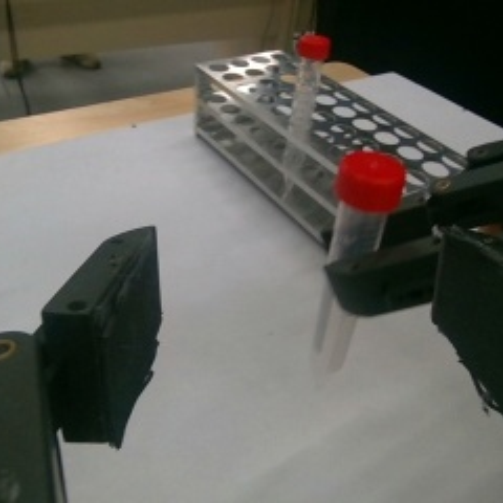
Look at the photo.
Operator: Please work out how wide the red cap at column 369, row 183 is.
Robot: 2.0 centimeters
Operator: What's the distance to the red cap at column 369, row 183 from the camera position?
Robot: 13.6 centimeters
